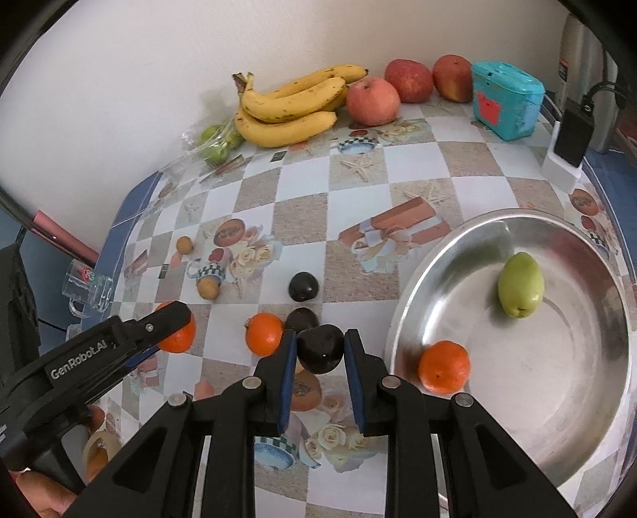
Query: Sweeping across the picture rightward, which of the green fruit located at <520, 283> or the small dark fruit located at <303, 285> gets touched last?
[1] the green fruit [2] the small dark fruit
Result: [1] the green fruit
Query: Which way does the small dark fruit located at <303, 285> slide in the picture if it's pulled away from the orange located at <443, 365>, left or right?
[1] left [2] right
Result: [1] left
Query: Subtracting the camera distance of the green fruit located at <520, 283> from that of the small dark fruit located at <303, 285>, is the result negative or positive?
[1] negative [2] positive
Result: [2] positive
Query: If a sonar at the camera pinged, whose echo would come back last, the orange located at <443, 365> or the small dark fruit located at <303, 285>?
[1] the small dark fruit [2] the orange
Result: [1] the small dark fruit
